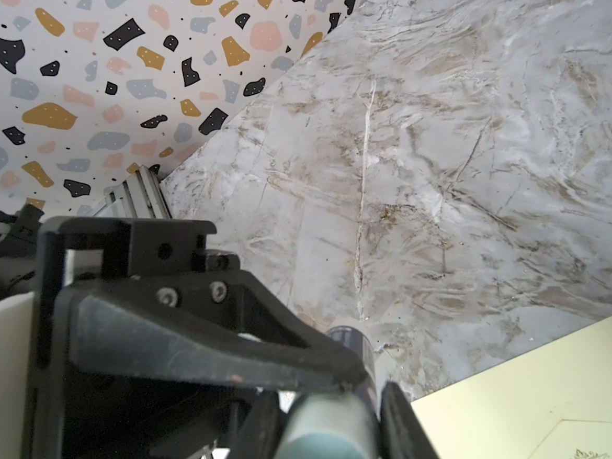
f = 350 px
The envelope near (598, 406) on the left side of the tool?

No

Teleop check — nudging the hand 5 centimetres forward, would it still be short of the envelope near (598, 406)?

Yes

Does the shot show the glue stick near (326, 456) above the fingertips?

No.

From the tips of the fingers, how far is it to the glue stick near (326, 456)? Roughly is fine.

Around 2 centimetres, I'd say.

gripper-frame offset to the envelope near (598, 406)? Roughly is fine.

It's 22 centimetres to the right, 18 centimetres down and 12 centimetres forward.

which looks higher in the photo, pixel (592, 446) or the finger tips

The finger tips are higher in the photo.

